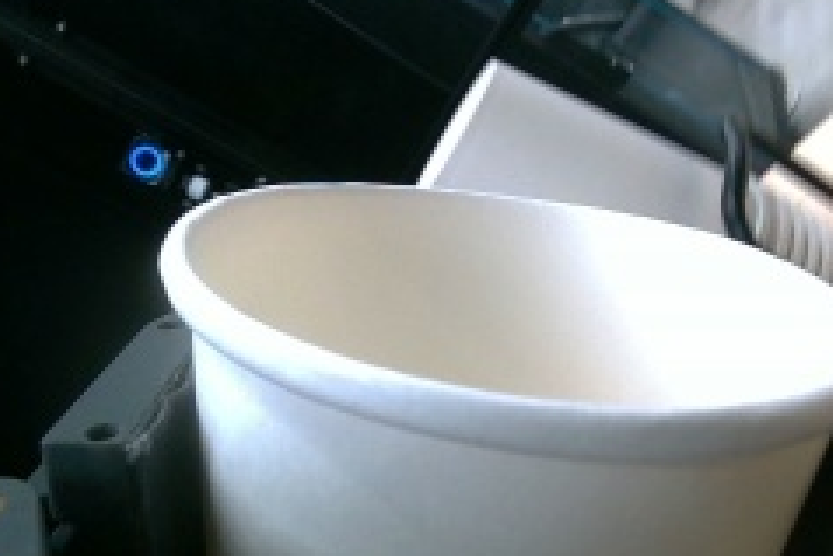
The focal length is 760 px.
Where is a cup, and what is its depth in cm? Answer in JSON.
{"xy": [460, 337], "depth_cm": 10.6}
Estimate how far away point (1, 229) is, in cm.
168.0
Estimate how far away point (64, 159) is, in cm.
170.3
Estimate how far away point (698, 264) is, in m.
0.10
